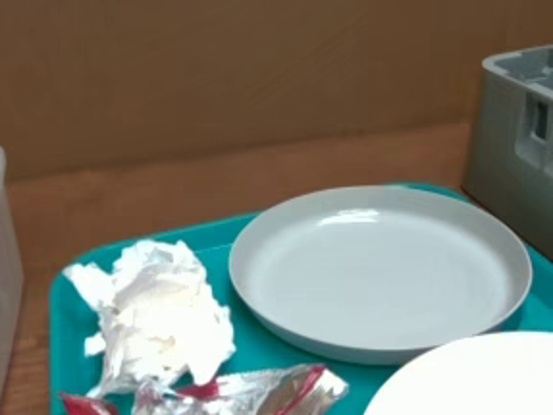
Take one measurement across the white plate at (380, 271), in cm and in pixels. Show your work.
True size: about 18.4 cm
Edge pixels: (234, 282), (531, 268)
Size in the image = sqrt((531 - 234)^2 + (282 - 268)^2) = 297 px
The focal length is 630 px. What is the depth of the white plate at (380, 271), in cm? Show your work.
Depth = focal length * true size / size in the image = 630 * 18.4 / 297 = 39.0 cm
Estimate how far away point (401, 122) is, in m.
0.637
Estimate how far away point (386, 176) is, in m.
0.552
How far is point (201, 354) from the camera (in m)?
0.329
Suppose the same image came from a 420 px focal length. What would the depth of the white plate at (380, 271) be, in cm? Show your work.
Depth = focal length * true size / size in the image = 420 * 18.4 / 297 = 26.0 cm
